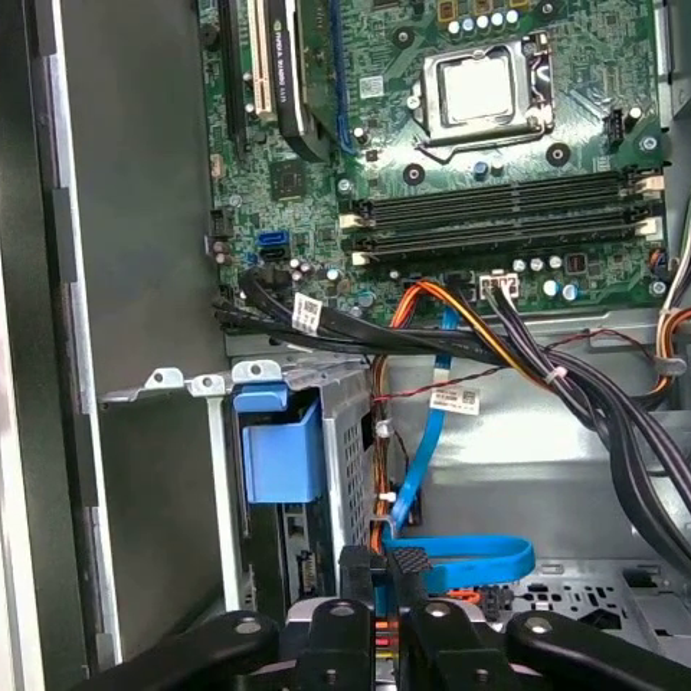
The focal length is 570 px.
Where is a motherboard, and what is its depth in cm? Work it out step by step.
Pixel: (470, 144)
Opposite edges: (210, 161), (662, 161)
Apparent size = 662 - 210 = 452 px
Real size ≈ 24.5 cm
Depth = focal length × real size / apparent size = 570 × 24.5 / 452 = 30.9 cm
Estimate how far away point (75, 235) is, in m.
0.19
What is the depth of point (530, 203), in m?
0.29
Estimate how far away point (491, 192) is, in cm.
29.9
